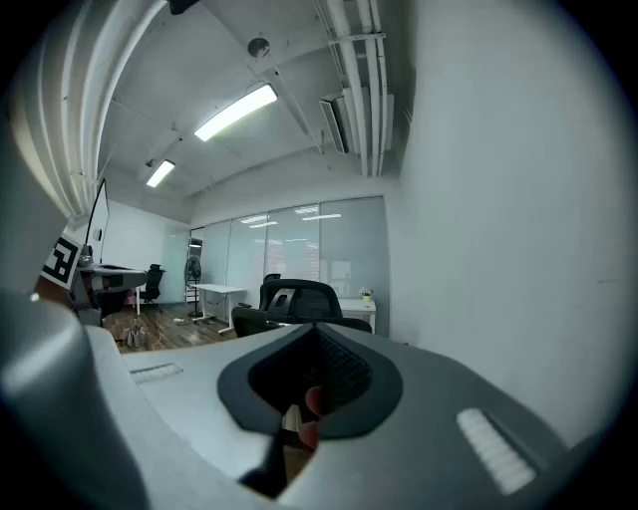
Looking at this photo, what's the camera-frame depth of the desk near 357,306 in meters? 1.7 meters
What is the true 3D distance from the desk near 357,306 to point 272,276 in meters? 1.2 meters
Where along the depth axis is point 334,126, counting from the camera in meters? 1.5 meters
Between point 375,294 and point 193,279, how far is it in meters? 3.8 meters
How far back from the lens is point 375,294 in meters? 2.0 meters
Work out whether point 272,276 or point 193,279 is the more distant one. point 193,279
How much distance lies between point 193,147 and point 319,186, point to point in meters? 2.5 meters
